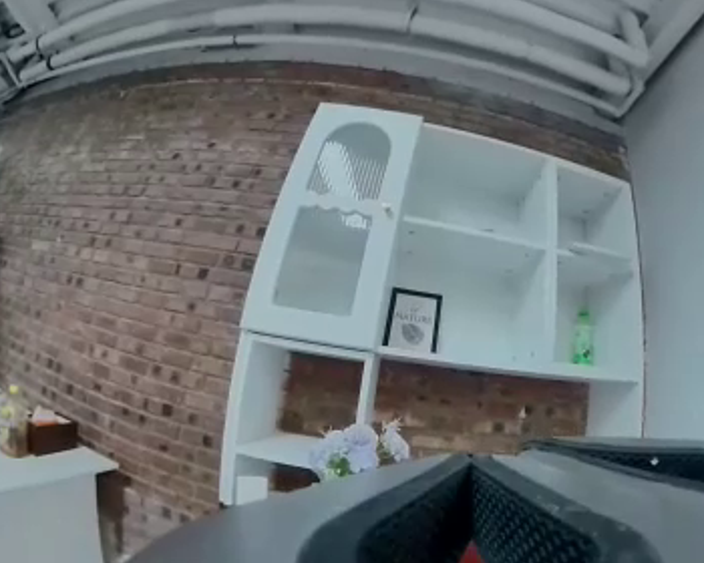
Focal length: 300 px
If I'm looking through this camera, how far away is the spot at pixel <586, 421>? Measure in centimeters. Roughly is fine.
The spot at pixel <586, 421> appears at a camera distance of 74 centimeters.
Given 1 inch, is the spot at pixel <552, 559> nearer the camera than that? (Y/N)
N
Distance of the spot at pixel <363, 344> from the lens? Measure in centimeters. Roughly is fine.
Measured from the camera, the spot at pixel <363, 344> is 62 centimeters away.
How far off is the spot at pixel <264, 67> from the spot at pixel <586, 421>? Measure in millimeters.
As the crow flies, the spot at pixel <586, 421> to the spot at pixel <264, 67> is 2057 millimeters.
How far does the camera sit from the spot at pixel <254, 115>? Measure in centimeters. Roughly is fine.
Seen from the camera, the spot at pixel <254, 115> lies at a depth of 130 centimeters.
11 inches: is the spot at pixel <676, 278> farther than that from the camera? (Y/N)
Y
